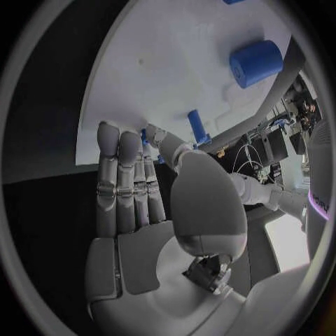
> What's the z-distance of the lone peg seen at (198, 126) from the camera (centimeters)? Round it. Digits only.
12
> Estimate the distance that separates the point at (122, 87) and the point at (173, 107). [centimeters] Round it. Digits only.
7
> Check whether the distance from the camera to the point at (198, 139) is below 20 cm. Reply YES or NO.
YES
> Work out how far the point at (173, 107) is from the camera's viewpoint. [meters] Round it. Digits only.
0.11
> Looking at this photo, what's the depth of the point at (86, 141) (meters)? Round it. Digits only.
0.10
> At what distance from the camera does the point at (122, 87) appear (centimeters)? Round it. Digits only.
6
